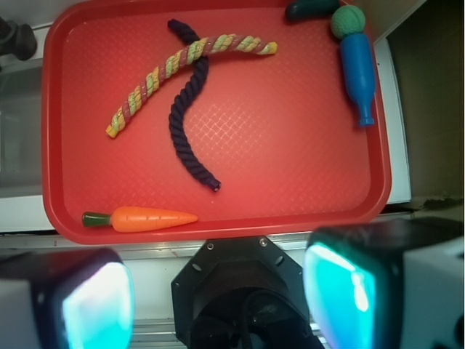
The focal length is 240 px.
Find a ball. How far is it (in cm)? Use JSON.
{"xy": [347, 20], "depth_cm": 26.9}
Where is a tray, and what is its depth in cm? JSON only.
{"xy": [290, 175], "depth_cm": 29.5}
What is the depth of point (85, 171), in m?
0.29
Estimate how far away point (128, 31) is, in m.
0.30
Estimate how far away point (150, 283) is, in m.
0.29
